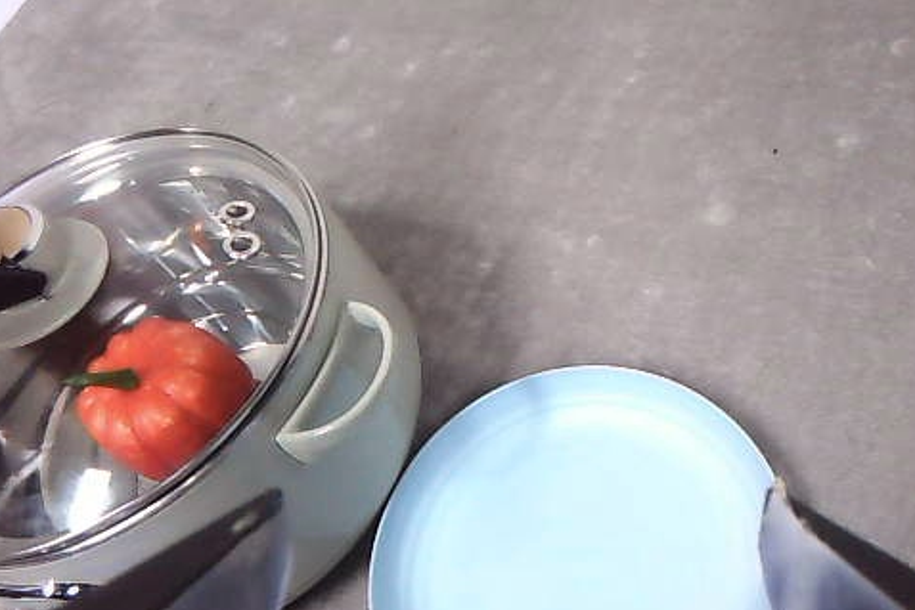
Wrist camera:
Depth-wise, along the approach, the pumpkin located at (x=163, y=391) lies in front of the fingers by 10.2 inches.
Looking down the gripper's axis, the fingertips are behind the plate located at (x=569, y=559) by 9.4 inches.
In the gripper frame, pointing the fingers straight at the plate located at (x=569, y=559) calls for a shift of 0.8 inches right and 6.9 inches down.
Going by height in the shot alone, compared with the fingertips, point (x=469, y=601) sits lower.
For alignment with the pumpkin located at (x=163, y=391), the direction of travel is left.
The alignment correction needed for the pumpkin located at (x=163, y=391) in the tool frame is 6.7 inches left and 3.8 inches down.
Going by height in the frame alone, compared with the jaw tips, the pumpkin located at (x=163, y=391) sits higher.
